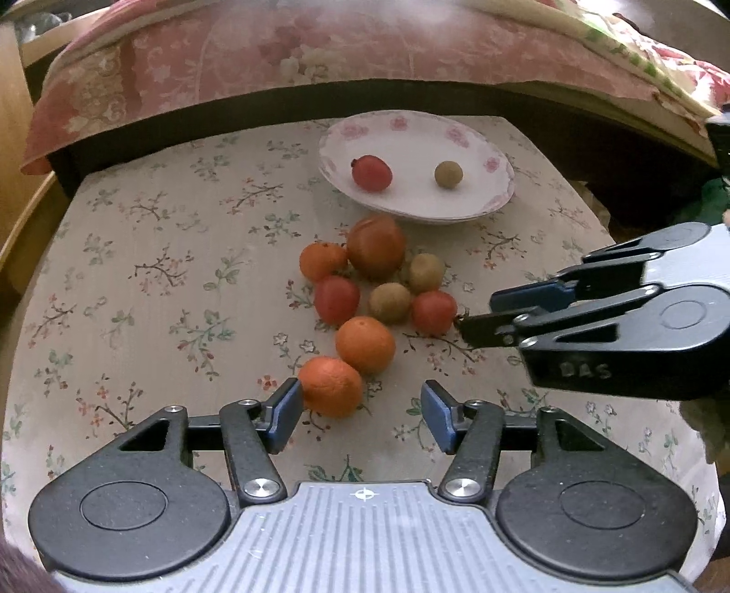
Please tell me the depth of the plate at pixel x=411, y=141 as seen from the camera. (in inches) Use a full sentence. Looking through the camera, the plate at pixel x=411, y=141 is about 13.2 inches away.
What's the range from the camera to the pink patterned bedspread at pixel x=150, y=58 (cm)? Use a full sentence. The pink patterned bedspread at pixel x=150, y=58 appears at a camera distance of 24.9 centimeters.
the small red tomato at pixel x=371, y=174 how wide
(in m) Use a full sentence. To fit around the small red tomato at pixel x=371, y=174, the fingers should spread 0.032 meters.
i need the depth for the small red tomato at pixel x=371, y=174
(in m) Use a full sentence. In this image, the depth of the small red tomato at pixel x=371, y=174 is roughly 0.273 meters.
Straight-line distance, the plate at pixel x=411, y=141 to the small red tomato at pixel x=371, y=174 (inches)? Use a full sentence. A straight line from the plate at pixel x=411, y=141 to the small red tomato at pixel x=371, y=174 would be 4.0 inches long.
